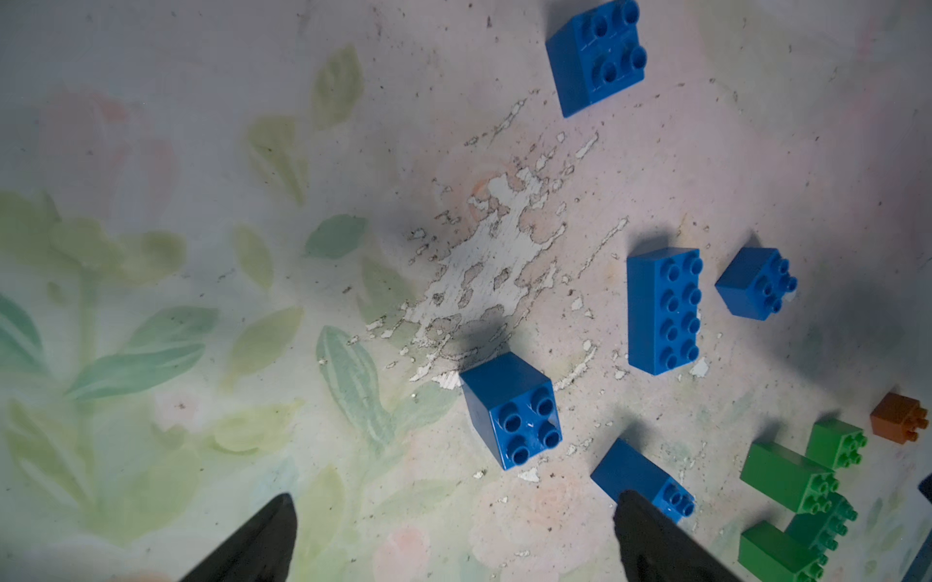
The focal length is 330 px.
Query: Straight-line from the fingertips, is the small blue brick located at column 755, row 282 at most 12 centimetres away? Reply YES or NO.
Result: NO
Query: Is it more than 2 centimetres in a straight line from the gripper's fingertips to the blue square lego brick located at column 509, row 393? Reply YES or NO.
Result: YES
